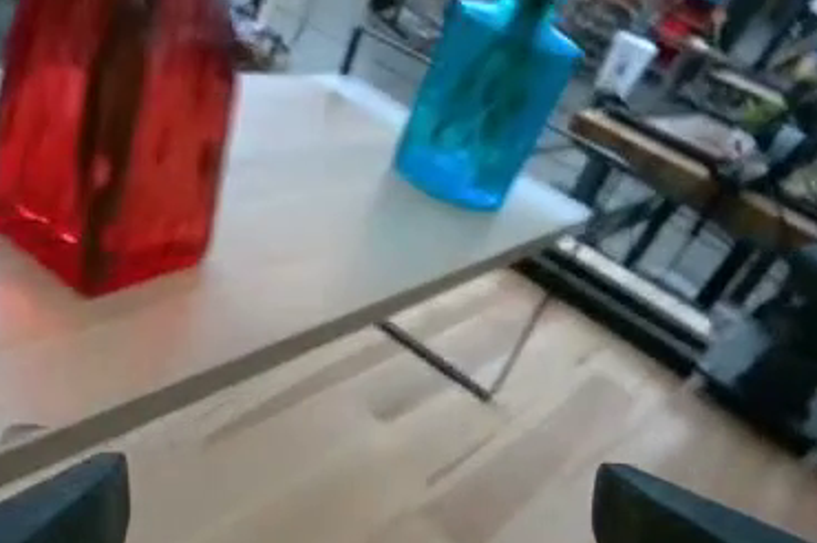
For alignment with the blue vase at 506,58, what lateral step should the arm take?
8.0 centimeters right

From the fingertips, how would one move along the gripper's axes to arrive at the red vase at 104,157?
6.2 centimeters left, 4.5 centimeters up, 9.3 centimeters forward

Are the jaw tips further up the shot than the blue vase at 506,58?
no

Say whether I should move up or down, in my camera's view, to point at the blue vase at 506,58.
up

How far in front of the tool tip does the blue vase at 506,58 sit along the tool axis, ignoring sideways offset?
approx. 26.0 centimeters

